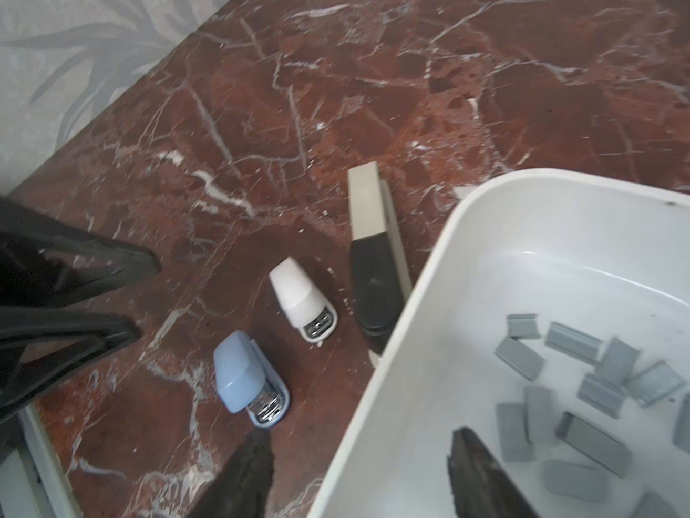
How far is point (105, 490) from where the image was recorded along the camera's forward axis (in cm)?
25.9

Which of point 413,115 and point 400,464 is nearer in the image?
point 400,464

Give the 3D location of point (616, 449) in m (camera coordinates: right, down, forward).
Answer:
(0.135, 0.088, 0.177)

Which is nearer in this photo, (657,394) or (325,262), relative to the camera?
(657,394)

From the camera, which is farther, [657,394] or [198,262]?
[198,262]

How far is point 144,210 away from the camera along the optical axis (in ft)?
1.291

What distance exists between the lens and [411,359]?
7.52 inches

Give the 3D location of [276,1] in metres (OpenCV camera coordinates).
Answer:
(-0.108, -0.381, 0.546)

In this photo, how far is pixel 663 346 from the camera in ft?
0.629

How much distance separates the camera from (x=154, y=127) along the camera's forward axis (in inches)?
18.54

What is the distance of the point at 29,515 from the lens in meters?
0.269

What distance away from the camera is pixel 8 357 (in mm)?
162

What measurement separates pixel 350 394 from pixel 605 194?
0.612 feet

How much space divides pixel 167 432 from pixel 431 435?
186mm

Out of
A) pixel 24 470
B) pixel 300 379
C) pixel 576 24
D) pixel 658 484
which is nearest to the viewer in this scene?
pixel 658 484

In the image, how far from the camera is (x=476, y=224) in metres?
0.213

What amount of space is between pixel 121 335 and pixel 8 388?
0.174ft

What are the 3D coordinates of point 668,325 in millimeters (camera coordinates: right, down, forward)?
(183, 34, 196)

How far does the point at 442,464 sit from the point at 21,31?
2.301ft

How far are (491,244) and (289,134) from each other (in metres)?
0.246

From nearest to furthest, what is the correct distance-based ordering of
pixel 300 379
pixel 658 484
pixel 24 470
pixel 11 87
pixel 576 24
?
1. pixel 658 484
2. pixel 300 379
3. pixel 24 470
4. pixel 576 24
5. pixel 11 87

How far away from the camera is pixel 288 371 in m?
0.259

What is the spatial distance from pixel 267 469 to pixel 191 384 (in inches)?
8.29
